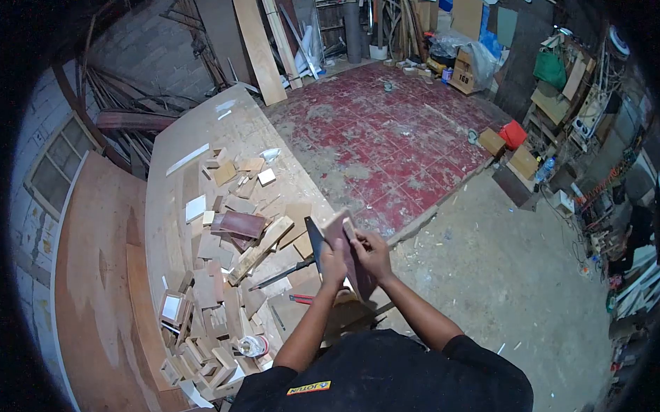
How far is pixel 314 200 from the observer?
101.0 centimetres

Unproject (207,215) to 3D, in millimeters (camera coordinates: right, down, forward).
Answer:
(-653, 46, 1019)

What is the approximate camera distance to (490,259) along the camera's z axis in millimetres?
1419

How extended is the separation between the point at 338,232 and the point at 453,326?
1.183 feet

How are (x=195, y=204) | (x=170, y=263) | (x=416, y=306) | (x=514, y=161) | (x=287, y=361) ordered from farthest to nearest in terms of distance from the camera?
(x=514, y=161) → (x=195, y=204) → (x=170, y=263) → (x=416, y=306) → (x=287, y=361)

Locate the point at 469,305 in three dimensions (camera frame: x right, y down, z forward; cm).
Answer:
(104.6, 74.7, 125.6)

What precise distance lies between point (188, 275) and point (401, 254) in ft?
4.613

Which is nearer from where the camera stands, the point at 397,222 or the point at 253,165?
the point at 253,165

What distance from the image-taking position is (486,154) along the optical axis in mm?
1824

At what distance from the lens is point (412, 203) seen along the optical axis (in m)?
1.609

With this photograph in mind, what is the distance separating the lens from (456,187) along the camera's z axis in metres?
1.680

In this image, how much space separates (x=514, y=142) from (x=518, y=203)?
0.821m

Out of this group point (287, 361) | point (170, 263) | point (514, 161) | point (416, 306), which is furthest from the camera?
point (514, 161)

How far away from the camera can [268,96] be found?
2576 mm

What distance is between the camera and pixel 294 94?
268.1cm

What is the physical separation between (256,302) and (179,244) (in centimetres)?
57.8

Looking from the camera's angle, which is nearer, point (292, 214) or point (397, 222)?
point (292, 214)

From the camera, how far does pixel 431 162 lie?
1.783 m

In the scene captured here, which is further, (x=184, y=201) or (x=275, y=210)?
(x=184, y=201)

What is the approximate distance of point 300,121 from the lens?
2338 millimetres

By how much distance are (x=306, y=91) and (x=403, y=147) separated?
64.13 inches

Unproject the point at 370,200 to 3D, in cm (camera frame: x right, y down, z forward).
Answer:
(31.7, -4.7, 167.8)

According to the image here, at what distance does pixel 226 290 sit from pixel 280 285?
0.804 ft
